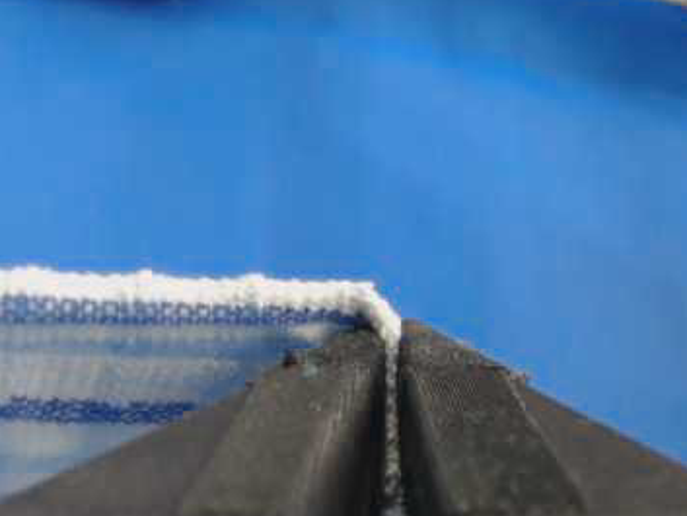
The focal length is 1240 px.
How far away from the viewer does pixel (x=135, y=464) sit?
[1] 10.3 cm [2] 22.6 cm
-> [1] 10.3 cm
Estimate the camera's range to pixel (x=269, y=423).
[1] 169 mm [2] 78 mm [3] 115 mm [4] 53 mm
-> [3] 115 mm
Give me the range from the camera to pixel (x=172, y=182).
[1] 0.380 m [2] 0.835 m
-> [1] 0.380 m
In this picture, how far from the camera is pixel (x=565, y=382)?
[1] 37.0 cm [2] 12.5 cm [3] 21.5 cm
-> [1] 37.0 cm
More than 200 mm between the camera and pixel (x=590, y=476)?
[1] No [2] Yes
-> [1] No
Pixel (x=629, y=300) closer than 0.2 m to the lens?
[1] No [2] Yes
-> [1] No
